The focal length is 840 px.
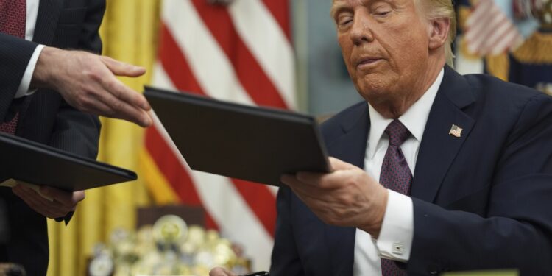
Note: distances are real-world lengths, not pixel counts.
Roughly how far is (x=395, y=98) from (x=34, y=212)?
1.03 m

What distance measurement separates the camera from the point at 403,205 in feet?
6.21

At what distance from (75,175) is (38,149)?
0.16 meters

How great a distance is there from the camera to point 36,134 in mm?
2277

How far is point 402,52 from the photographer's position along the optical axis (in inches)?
90.2

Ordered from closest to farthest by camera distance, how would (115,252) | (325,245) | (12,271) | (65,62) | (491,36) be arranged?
(12,271), (65,62), (325,245), (115,252), (491,36)

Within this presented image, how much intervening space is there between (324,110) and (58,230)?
1.70m

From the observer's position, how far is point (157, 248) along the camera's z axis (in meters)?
4.04

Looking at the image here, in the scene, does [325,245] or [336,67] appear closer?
[325,245]

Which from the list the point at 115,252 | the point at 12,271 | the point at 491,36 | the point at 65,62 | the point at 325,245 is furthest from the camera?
the point at 491,36

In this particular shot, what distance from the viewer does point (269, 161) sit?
5.66 ft

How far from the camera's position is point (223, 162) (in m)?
1.85

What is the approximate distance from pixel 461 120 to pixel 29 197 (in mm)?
1137

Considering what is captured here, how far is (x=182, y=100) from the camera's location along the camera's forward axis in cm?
162

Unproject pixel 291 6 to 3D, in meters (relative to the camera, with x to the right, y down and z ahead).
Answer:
(0.09, -0.79, 5.06)

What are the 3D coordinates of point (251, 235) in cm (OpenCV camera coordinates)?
(-14, 57, 492)

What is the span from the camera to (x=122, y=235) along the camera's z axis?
4.20 m

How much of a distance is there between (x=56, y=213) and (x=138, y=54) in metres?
2.64

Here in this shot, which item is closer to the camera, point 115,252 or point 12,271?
point 12,271

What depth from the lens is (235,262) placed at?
4.04 m

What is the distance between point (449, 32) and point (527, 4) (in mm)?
2553

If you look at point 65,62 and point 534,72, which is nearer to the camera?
point 65,62

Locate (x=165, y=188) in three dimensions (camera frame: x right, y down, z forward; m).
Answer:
(-0.62, 0.29, 4.75)
